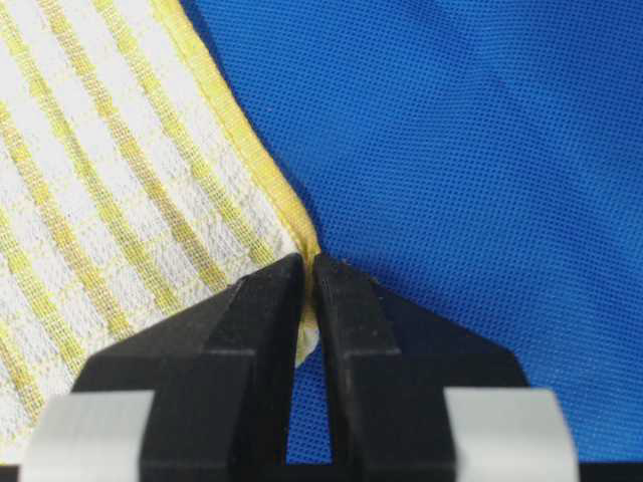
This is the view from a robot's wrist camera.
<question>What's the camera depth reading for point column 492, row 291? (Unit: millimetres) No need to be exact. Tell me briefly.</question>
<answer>Looks like 159 mm.</answer>
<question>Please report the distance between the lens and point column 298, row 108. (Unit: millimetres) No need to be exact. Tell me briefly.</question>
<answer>Somewhere near 168 mm.</answer>
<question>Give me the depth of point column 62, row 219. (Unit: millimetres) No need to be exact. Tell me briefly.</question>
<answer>162 mm or so.</answer>
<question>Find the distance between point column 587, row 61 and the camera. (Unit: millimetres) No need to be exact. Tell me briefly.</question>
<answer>167 mm, roughly.</answer>
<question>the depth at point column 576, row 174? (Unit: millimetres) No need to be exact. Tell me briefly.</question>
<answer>Roughly 163 mm.</answer>
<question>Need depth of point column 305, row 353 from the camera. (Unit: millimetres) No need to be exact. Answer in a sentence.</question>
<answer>The depth is 155 mm.</answer>
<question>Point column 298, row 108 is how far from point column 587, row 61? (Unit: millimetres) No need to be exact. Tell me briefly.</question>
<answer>approx 75 mm</answer>
